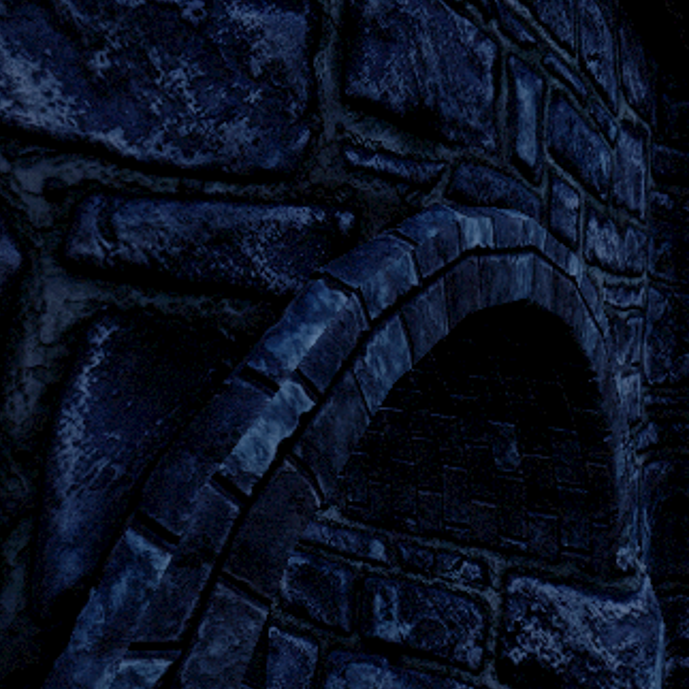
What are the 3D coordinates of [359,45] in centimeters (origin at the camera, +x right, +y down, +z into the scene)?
(3, -73, 157)

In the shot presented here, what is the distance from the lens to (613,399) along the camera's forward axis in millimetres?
3263

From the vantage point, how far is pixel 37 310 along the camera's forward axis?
105 centimetres

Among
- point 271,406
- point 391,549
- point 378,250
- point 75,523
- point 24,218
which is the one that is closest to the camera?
point 24,218

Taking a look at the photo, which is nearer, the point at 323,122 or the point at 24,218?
the point at 24,218

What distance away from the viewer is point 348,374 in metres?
1.50

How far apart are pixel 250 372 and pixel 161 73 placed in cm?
56

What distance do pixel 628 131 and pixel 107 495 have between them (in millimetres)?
3537

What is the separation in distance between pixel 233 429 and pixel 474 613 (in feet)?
10.2

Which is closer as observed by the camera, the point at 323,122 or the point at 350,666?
the point at 323,122

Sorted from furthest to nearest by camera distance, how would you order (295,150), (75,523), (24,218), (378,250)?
(378,250) → (295,150) → (75,523) → (24,218)

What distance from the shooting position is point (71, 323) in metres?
1.10

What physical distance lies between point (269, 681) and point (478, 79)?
4.13 meters

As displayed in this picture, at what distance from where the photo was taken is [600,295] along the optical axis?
132 inches

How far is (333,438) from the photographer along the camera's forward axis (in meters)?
1.48

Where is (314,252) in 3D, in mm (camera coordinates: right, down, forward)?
(-61, -212, 1523)

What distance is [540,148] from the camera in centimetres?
257

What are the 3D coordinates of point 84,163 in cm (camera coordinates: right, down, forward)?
(-39, -28, 107)

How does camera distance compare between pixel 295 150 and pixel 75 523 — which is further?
pixel 295 150

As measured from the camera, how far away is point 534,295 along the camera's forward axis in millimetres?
2344

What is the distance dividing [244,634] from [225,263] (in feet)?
2.12

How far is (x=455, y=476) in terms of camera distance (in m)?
3.97

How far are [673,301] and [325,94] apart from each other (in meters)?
3.84
